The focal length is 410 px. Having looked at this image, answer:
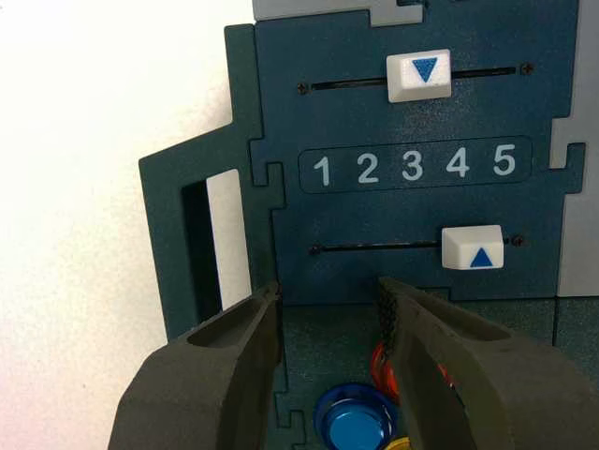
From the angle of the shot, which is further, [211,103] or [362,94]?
[211,103]

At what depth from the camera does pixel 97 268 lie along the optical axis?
0.257m

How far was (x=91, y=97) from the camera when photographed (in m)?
0.231

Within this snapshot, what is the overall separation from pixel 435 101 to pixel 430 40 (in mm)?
19

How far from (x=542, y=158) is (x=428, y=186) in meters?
0.038

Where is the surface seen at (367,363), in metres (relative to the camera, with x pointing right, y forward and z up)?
(0.026, 0.156, -0.054)

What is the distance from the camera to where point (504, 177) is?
0.135 metres

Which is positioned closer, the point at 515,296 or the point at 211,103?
the point at 515,296

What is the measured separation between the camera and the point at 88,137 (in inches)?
9.32

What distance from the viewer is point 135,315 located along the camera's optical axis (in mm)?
262

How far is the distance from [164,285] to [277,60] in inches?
3.71

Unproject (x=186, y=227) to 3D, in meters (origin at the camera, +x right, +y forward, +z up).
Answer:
(-0.043, 0.155, -0.001)

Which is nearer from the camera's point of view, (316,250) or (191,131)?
(316,250)

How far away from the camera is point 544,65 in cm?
12.6

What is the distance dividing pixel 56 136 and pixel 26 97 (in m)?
0.027

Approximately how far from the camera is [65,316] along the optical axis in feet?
0.878

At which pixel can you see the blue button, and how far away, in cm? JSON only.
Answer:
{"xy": [357, 423], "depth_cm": 15.4}

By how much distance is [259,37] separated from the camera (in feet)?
0.434
